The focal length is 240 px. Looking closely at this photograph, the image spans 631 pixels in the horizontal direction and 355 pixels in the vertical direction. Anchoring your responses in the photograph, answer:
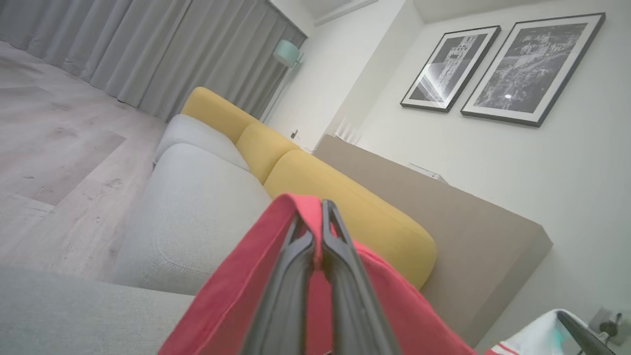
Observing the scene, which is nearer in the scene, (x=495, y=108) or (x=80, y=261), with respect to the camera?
(x=80, y=261)

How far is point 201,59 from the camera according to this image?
2.984 metres

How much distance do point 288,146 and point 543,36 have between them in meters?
1.576

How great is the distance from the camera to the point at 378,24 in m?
2.029

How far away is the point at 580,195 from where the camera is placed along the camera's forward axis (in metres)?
0.865

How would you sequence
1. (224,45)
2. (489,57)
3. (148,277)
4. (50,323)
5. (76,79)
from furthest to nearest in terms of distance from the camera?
(224,45) → (76,79) → (489,57) → (148,277) → (50,323)

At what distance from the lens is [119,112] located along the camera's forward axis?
231.0cm

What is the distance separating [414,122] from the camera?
5.414ft

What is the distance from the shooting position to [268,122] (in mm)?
3150

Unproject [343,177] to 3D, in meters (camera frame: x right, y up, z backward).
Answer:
(0.136, 0.054, -1.188)

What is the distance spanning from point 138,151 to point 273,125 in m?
1.522

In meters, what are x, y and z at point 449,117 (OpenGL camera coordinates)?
(0.812, 0.436, -1.454)

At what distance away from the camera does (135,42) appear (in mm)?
2619

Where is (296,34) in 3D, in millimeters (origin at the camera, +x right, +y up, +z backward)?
(-270, 2180, -3363)

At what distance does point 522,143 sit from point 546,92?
26.6cm

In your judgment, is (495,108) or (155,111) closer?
(495,108)

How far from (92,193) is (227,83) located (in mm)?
2596

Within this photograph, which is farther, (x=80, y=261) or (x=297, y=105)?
(x=297, y=105)

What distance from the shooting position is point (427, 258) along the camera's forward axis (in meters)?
0.852

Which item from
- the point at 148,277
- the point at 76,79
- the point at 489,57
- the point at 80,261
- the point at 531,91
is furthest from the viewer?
the point at 76,79

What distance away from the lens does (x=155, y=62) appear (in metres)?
2.775

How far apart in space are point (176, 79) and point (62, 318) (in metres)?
3.395

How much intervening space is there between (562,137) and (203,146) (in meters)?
1.840
